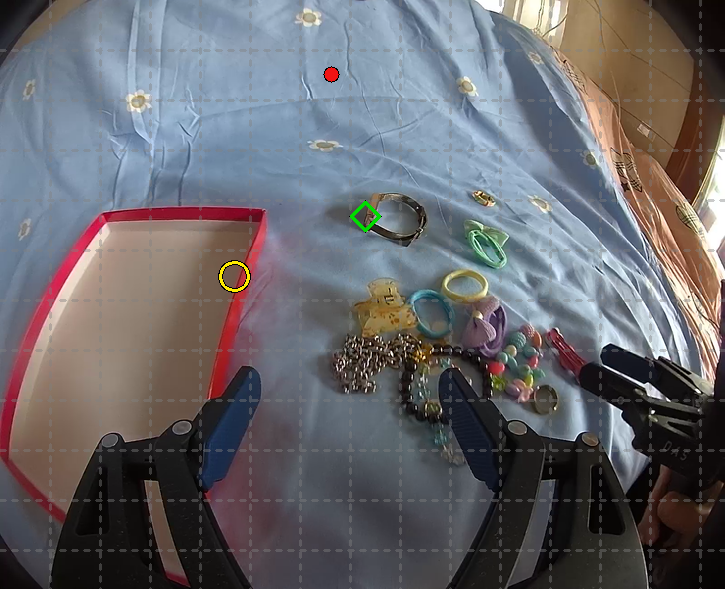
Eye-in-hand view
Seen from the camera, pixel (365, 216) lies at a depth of 24.8cm.
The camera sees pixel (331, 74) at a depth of 35.8cm.
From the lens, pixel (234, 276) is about 21.2cm away.
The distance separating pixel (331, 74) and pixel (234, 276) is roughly 39.2cm.
